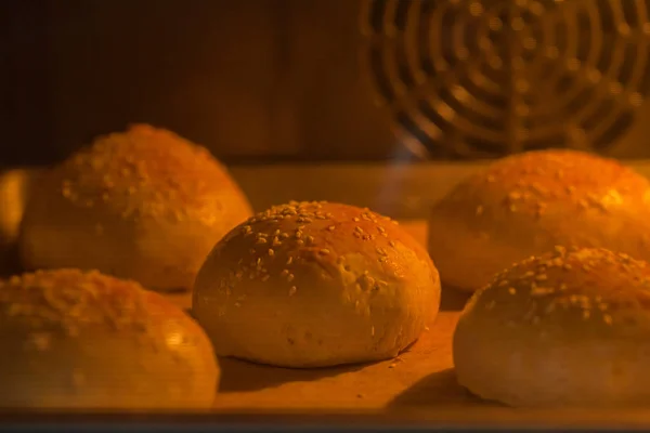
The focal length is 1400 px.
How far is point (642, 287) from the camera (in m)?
0.527
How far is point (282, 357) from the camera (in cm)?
58.0
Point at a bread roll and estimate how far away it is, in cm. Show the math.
Location: (316, 287)
Edges: (193, 293), (438, 280)
Size in the image = √((438 - 193)² + (293 - 280)²) = 245 px
Actual size ≈ 10.3 cm
Depth = focal length · actual size / size in the image = 1400 · 10.3 / 245 = 58.9 cm
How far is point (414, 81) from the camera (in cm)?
75.5
